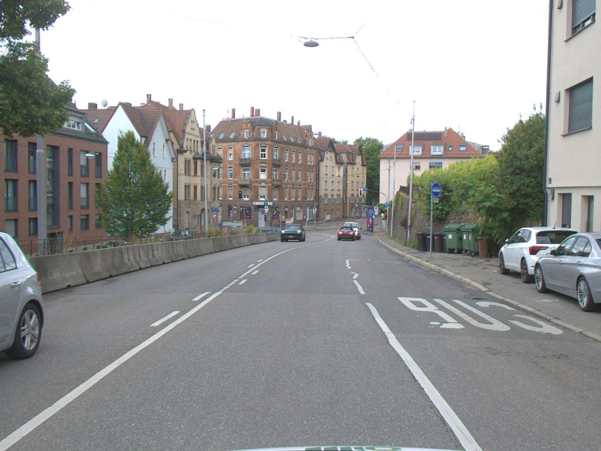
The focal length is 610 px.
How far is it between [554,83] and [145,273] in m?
14.9

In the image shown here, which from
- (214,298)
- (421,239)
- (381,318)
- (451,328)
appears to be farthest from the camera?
(421,239)

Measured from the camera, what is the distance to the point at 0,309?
632cm

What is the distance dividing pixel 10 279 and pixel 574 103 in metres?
17.4

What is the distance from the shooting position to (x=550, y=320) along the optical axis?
10223mm

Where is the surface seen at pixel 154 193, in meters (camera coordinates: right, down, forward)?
(-8.56, -1.78, 36.06)

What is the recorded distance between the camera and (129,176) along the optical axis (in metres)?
36.6

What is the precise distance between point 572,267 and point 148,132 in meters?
62.8

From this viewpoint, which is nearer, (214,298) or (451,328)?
(451,328)

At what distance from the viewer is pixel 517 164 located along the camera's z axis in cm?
2290

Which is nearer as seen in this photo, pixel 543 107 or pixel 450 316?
pixel 450 316

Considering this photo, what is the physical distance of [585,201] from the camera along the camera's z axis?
17.8 metres

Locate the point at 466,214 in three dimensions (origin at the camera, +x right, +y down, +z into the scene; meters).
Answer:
(8.93, -0.56, 32.34)

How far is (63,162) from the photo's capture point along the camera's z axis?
51642mm

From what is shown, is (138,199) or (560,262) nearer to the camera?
(560,262)

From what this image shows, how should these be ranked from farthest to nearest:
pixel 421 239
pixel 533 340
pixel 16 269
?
pixel 421 239 > pixel 533 340 > pixel 16 269

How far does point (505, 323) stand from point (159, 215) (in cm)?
2983

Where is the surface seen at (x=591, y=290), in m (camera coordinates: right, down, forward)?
(5.48, 1.17, 11.24)

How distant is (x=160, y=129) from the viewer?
73.0 metres

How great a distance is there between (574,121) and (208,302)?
1342 centimetres

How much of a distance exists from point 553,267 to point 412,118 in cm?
3112

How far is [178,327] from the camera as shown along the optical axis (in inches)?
343

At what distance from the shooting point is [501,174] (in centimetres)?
2425
